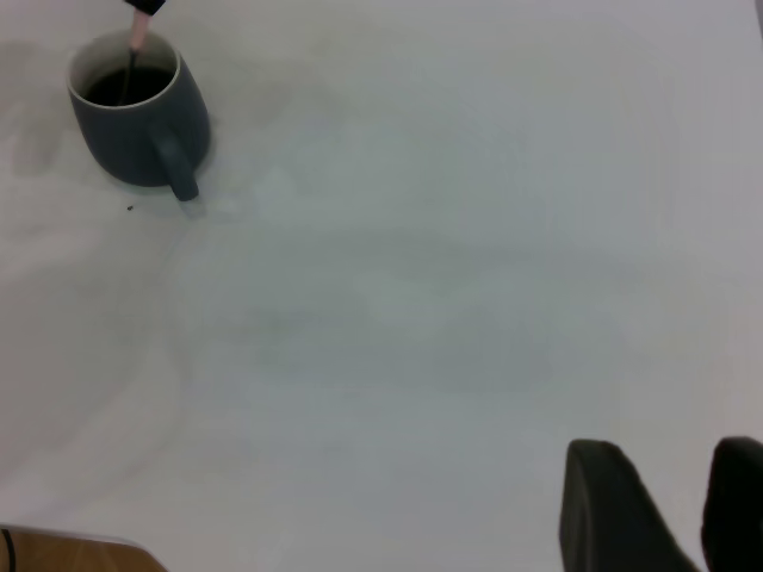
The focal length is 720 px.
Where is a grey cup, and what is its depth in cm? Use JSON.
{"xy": [152, 142], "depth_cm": 53.1}
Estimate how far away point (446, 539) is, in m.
0.45
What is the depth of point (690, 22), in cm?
68.8
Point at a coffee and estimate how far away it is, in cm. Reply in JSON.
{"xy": [147, 80], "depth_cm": 56.4}
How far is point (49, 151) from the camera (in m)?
0.60
